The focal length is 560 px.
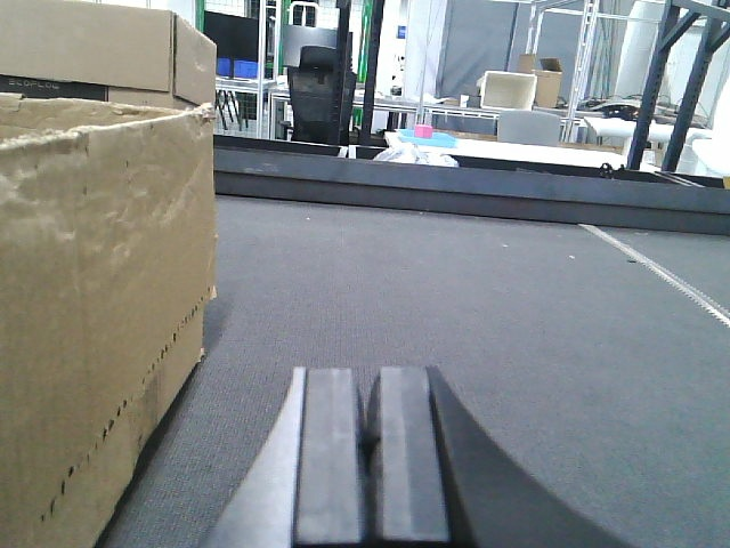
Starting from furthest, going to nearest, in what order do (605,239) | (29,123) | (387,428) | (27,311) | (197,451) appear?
(605,239) → (29,123) → (197,451) → (27,311) → (387,428)

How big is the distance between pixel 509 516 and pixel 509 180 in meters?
1.048

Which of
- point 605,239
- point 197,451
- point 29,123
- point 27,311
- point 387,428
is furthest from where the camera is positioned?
point 605,239

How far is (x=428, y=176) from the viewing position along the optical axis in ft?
3.429

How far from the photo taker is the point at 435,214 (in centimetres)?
102.7

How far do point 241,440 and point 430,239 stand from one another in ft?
1.763

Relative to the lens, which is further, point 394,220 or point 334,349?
point 394,220

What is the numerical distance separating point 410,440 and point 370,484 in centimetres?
1.0

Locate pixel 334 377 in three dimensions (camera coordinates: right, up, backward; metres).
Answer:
(-0.006, -0.023, -0.106)

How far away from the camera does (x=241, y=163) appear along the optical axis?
3.370 feet

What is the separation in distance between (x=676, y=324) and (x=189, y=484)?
530mm

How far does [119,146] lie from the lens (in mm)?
247

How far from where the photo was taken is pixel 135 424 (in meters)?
0.301

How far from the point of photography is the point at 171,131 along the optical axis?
0.318 metres

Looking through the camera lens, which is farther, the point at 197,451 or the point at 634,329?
the point at 634,329

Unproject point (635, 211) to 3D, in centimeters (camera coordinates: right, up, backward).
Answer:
(51.3, 8.2, -107.0)

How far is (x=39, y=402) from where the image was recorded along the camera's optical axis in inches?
7.67

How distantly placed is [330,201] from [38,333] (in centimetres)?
87.6

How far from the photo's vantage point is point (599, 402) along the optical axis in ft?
1.472

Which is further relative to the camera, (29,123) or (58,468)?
(29,123)

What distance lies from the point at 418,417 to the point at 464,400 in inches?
14.55

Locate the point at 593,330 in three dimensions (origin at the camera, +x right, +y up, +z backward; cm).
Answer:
(23.5, -7.7, -57.9)

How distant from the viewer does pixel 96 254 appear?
0.230m
